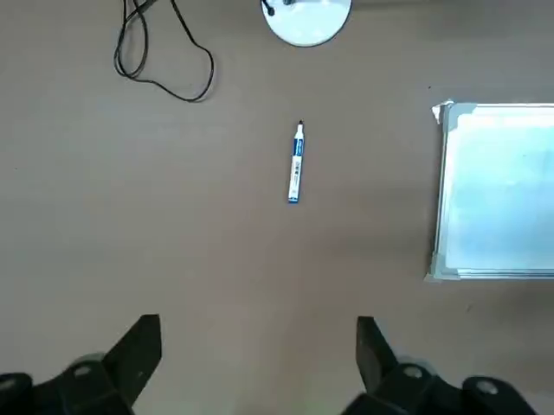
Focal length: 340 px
Is the marker inside 7 in of the manipulator's finger tips? Return JSON.
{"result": false}
